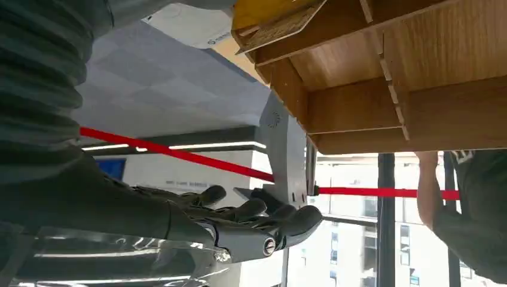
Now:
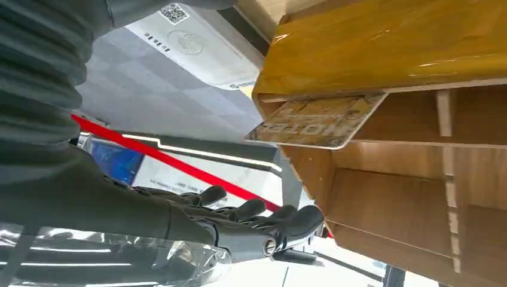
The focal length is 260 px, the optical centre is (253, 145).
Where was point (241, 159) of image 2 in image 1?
[223, 144]
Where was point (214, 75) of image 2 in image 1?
[193, 34]
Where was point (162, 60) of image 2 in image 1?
[123, 59]
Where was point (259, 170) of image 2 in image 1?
[242, 150]
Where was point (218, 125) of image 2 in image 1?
[193, 115]
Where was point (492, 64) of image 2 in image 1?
out of view
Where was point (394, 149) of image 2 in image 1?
[348, 60]
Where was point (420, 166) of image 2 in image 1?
[369, 69]
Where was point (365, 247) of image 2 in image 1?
[342, 148]
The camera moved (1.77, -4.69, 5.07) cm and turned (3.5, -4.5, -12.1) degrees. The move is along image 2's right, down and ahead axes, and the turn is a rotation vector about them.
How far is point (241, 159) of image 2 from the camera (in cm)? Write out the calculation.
In image 1: (223, 144)
Lens distortion: small
With the camera's turn undone = (223, 144) rotated by (-3.5, 4.5, 12.1) degrees = (243, 156)
Disparity in y = 156 - 159 = -3 px, too small to triangulate
Depth ≈ 360.9 cm
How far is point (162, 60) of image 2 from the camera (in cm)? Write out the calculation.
In image 1: (123, 59)
Lens distortion: small
With the camera's turn undone = (123, 59) rotated by (-3.5, 4.5, 12.1) degrees = (168, 57)
Disparity in x = 168 - 162 = 6 px, too small to triangulate
Depth ≈ 202.2 cm
